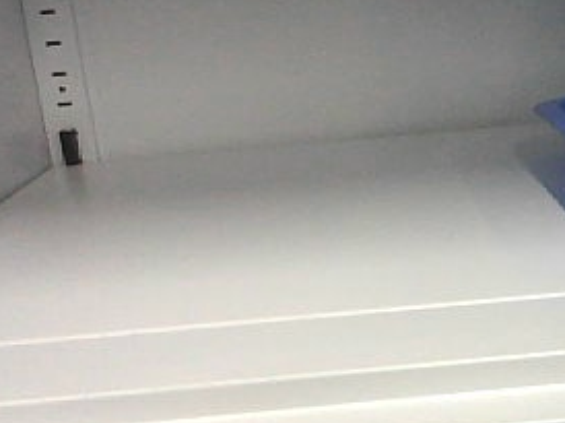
Prompt: What is the distance between the spot at (388, 287) and the spot at (229, 106), measured point to point?
[A] 0.240 m
[B] 0.343 m
Response: [B]

Prompt: quick q: the spot at (442, 116) under 1.3 m from the cam?
[A] No
[B] Yes
Response: [B]

Prompt: Estimate depth: the spot at (388, 287).
[A] 0.221 m
[B] 0.372 m
Response: [B]

